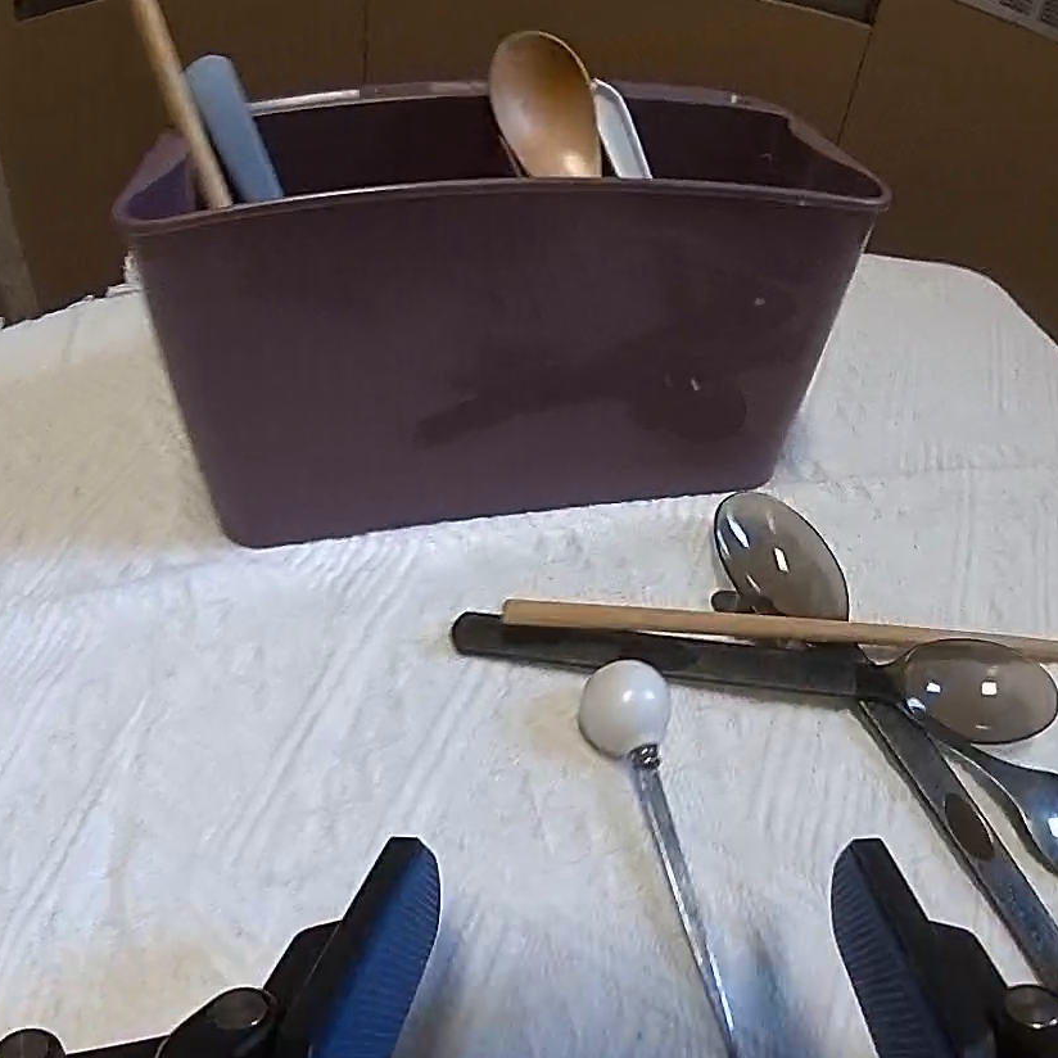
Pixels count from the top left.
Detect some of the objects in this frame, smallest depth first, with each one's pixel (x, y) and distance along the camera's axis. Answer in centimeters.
1. blue utensil handle: [215, 86], 15.6 cm
2. purple plastic bin: [423, 329], 16.9 cm
3. small metal spoon: [541, 99], 18.4 cm

